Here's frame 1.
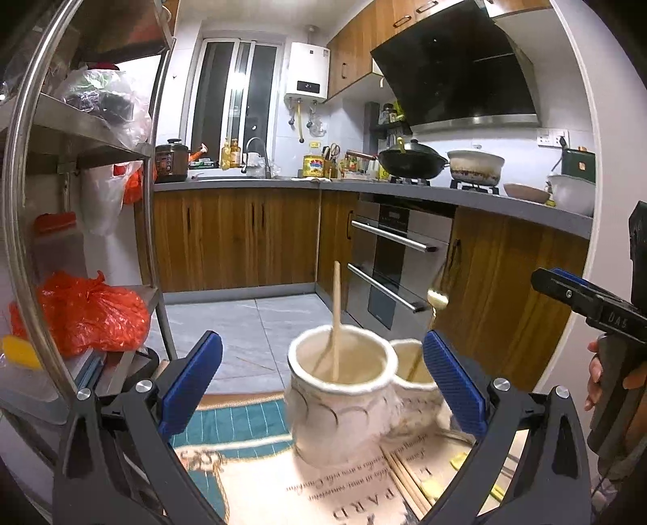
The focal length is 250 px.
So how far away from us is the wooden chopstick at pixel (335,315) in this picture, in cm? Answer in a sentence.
Judging by eye, the wooden chopstick at pixel (335,315) is 21.5 centimetres from the camera.
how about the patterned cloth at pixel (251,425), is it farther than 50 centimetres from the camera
No
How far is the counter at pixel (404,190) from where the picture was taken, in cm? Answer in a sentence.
From the lens, the counter at pixel (404,190) is about 79.7 centimetres away.
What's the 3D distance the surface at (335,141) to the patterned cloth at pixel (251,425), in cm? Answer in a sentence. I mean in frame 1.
The surface at (335,141) and the patterned cloth at pixel (251,425) sit about 204.2 centimetres from each other.
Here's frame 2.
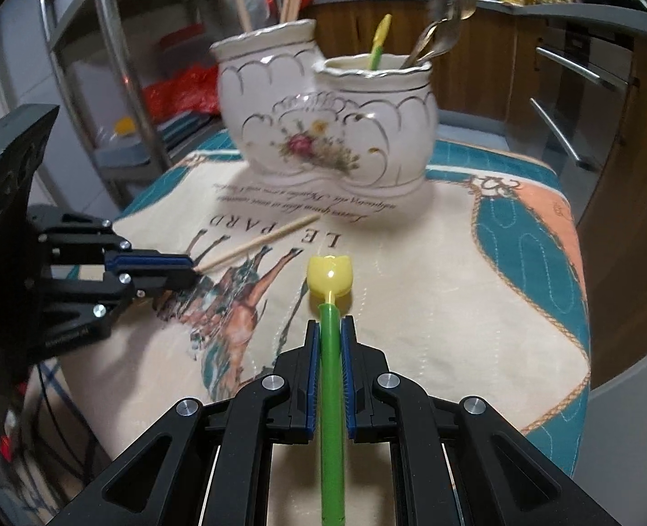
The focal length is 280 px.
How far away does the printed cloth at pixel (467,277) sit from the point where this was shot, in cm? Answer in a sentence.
In camera coordinates, the printed cloth at pixel (467,277) has a depth of 15.0 centimetres.
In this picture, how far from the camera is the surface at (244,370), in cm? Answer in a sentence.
The surface at (244,370) has a depth from the camera of 13.3 centimetres.
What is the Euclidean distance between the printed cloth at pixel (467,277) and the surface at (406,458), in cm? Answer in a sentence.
The direct distance between the printed cloth at pixel (467,277) and the surface at (406,458) works out to 12.4 centimetres.
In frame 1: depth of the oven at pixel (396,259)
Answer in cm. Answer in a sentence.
Measured from the camera, the oven at pixel (396,259) is 91.4 centimetres away.
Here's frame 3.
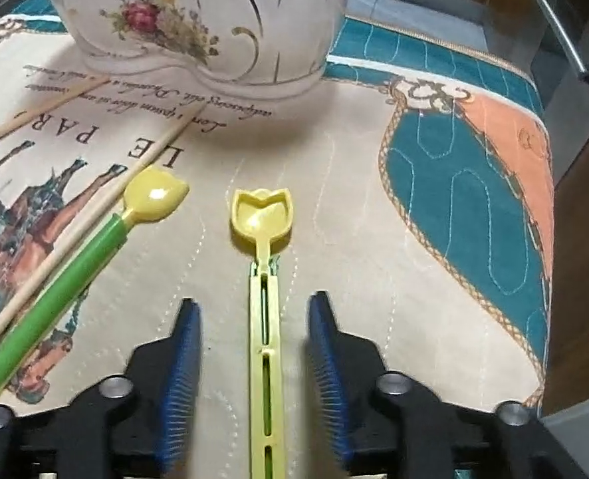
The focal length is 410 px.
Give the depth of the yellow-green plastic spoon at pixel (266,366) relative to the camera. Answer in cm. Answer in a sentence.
The depth of the yellow-green plastic spoon at pixel (266,366) is 13.0 centimetres.
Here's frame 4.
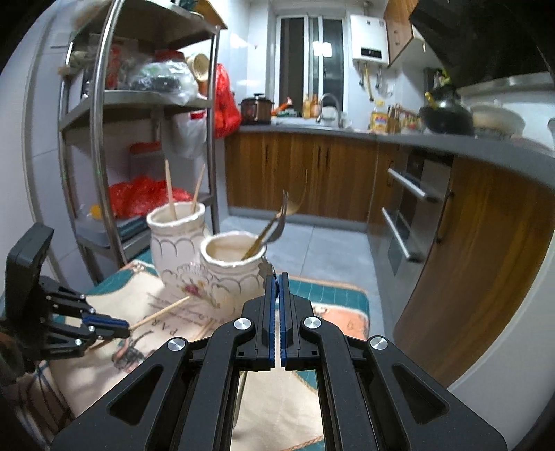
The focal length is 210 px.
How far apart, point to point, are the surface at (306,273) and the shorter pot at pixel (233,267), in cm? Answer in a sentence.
The real-world distance between the surface at (306,273) and the shorter pot at pixel (233,267) is approximately 102.5 centimetres.
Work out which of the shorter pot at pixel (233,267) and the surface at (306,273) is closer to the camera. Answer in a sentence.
Of the shorter pot at pixel (233,267) and the surface at (306,273), the camera is closer to the shorter pot at pixel (233,267).
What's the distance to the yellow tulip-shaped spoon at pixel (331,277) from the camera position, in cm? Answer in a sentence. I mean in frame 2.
Seen from the camera, the yellow tulip-shaped spoon at pixel (331,277) lies at a depth of 14.0 centimetres.
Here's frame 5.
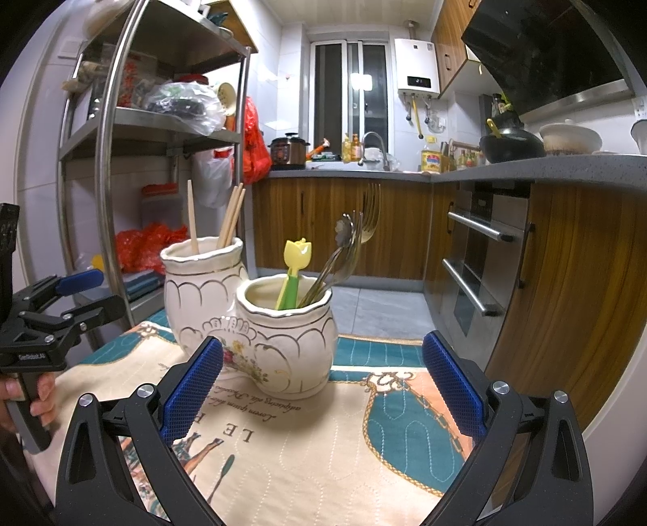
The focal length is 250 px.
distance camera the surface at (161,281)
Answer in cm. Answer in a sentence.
Looking through the camera, the surface at (161,281) is about 54.0 centimetres away.
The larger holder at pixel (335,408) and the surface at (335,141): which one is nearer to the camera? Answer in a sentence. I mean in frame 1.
Of the larger holder at pixel (335,408) and the surface at (335,141), the camera is closer to the larger holder at pixel (335,408).
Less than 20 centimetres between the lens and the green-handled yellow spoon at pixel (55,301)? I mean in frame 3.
Yes
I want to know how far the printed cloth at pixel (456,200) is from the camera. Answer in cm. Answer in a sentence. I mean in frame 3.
The scene depth at the printed cloth at pixel (456,200) is 17.6 centimetres.
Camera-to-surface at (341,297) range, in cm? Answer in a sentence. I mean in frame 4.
The camera sees the surface at (341,297) at a depth of 30.5 centimetres.
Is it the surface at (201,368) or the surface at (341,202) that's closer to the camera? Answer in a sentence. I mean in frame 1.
Weighing the surface at (201,368) against the surface at (341,202) for camera distance, the nearer is the surface at (201,368).
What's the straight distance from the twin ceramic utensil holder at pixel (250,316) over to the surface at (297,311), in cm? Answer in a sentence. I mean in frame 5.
Between the twin ceramic utensil holder at pixel (250,316) and the surface at (297,311), the distance is 3.7 centimetres.
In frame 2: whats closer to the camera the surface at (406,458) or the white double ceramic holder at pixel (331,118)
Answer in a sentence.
In the comparison between the surface at (406,458) and the white double ceramic holder at pixel (331,118), the closer to the camera is the surface at (406,458).
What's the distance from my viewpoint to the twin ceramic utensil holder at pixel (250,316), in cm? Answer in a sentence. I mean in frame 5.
Seen from the camera, the twin ceramic utensil holder at pixel (250,316) lies at a depth of 18.2 centimetres.
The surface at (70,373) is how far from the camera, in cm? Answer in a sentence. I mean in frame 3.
The z-distance from the camera to the surface at (70,373) is 12.1 centimetres.
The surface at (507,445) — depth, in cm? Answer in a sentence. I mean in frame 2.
The scene depth at the surface at (507,445) is 4.8 centimetres.
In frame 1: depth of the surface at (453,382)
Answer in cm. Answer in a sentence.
The camera's distance to the surface at (453,382) comes out to 7.6 centimetres.
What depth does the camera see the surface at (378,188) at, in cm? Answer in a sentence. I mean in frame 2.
The surface at (378,188) is at a depth of 19.8 centimetres.
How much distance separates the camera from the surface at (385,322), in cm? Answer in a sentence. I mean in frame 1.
The surface at (385,322) lies at roughly 100.7 centimetres from the camera.
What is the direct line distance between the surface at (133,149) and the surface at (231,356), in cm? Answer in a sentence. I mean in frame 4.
The straight-line distance between the surface at (133,149) and the surface at (231,356) is 99.3 centimetres.
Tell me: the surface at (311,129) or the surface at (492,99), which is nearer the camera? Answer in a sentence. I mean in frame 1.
Comparing the surface at (311,129) and the surface at (492,99), the smaller distance from the camera belongs to the surface at (492,99).
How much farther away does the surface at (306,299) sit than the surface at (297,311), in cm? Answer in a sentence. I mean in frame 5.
The range offset of the surface at (306,299) beyond the surface at (297,311) is 4.4 centimetres.
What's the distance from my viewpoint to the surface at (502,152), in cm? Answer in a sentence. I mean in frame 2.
From the lens, the surface at (502,152) is about 22.9 centimetres away.
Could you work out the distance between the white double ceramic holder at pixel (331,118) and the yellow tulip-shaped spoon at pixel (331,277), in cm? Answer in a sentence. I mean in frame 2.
A string stretched from the white double ceramic holder at pixel (331,118) to the yellow tulip-shaped spoon at pixel (331,277) would measure 10.4 centimetres.
